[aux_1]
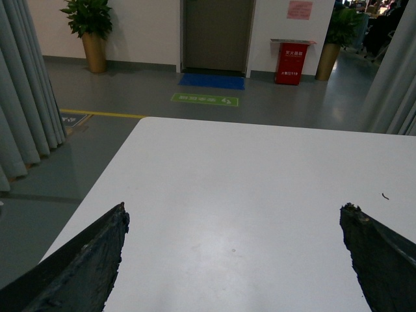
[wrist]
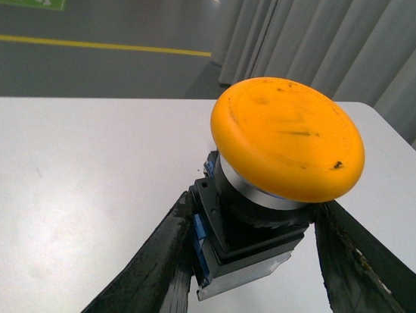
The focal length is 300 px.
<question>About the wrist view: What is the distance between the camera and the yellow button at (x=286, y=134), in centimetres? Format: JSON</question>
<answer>{"answer_cm": 6.9}</answer>
